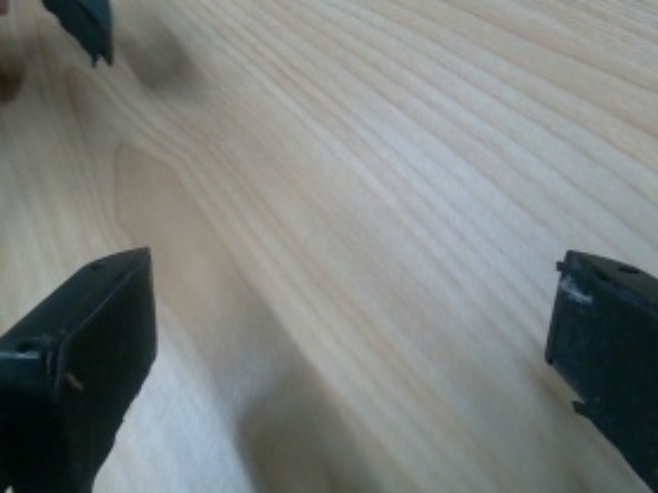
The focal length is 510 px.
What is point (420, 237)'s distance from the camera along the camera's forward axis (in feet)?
0.425

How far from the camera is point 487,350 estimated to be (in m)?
0.112

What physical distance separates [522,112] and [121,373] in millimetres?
122

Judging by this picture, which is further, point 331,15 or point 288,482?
point 331,15

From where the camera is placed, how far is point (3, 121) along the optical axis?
0.627ft

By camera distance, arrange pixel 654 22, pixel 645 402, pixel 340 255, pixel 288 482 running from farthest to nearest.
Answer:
pixel 654 22
pixel 340 255
pixel 288 482
pixel 645 402

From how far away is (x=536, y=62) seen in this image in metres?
0.152

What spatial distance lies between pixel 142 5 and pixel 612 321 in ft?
0.702

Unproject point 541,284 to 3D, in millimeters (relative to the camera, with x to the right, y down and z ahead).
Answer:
(47, 9, 117)

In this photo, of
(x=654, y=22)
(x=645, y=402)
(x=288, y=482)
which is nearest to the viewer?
(x=645, y=402)

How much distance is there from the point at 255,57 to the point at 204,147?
42 millimetres

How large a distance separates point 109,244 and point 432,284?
3.68 inches

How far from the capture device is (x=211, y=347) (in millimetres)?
125

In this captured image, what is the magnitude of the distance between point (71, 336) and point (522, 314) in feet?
0.298

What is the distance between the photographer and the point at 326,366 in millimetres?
116

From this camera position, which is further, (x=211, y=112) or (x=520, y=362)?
(x=211, y=112)

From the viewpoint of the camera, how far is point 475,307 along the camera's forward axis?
0.384 feet

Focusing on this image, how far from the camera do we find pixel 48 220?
15.9 centimetres

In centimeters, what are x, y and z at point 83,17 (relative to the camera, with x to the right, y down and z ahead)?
(-7.0, -6.5, 14.2)

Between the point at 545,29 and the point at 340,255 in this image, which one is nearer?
the point at 340,255

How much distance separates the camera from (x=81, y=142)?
0.574 ft

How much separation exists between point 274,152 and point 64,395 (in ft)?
0.347

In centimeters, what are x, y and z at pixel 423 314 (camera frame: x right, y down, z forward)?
(2.1, 1.6, 11.9)
